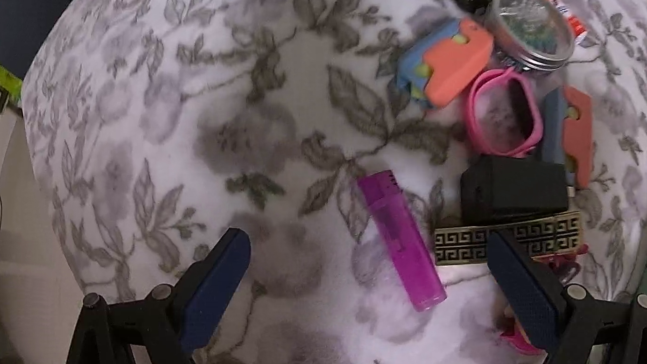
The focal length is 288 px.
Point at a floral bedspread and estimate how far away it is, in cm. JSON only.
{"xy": [256, 91], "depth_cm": 18.1}
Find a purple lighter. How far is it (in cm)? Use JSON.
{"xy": [401, 241], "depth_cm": 14.3}
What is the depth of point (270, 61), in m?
0.188
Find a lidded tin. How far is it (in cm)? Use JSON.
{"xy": [531, 31], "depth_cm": 16.4}
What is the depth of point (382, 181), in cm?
15.1
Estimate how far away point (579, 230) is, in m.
0.108
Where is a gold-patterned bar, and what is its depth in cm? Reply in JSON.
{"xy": [534, 237], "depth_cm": 12.0}
